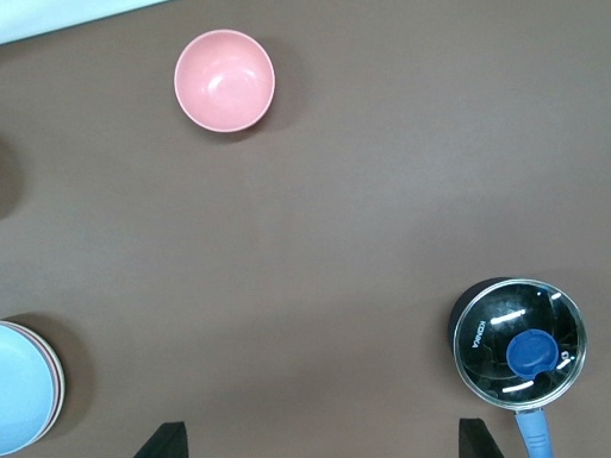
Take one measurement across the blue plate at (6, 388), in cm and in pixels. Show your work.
Actual size ≈ 18.0 cm
Edge pixels: (17, 325), (17, 450)
Size in pixels = 450 − 325 = 125 px
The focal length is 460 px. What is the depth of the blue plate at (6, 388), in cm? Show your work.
Depth = focal length × actual size ÷ size in pixels = 460 × 18.0 ÷ 125 = 66.2 cm
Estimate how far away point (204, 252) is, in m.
0.682
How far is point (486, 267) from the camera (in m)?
0.667
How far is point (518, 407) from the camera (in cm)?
59.8
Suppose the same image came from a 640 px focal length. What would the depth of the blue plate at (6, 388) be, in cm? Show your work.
Depth = focal length × actual size ÷ size in pixels = 640 × 18.0 ÷ 125 = 92.2 cm
